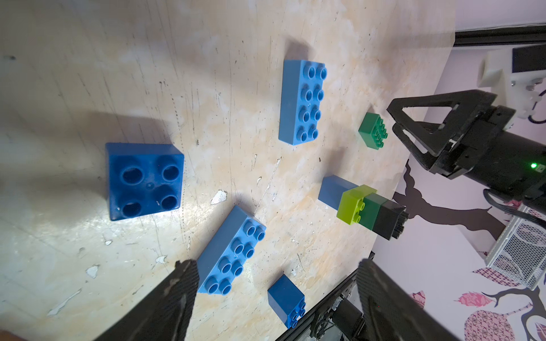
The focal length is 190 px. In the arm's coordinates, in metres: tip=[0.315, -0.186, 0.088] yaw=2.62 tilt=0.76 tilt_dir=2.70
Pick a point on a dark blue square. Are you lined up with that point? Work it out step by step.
Dark blue square: at (144, 180)
Spot straight below the gripper: (206, 203)
Offset right in the picture ≈ -0.036 m
Offset up in the picture ≈ 0.040 m
Picture right, in the arm's axes = (cos(yaw), sin(yaw)) = (cos(2.62), sin(2.62)) = (-0.867, 0.498)
Picture up, in the arm's axes = (-sin(yaw), cos(yaw)) = (-0.498, -0.867)
Move = offset right × picture right + offset up × picture up = -0.036 × (-0.867, 0.498) + 0.040 × (-0.498, -0.867) = (0.011, -0.053) m
New position = tip + move = (0.315, -0.186) + (0.011, -0.053) = (0.326, -0.239) m
Length of the move = √(0.011² + (-0.053)²) = 0.054 m
Lined up (within 0.02 m)? 0.054 ≥ 0.02, so no
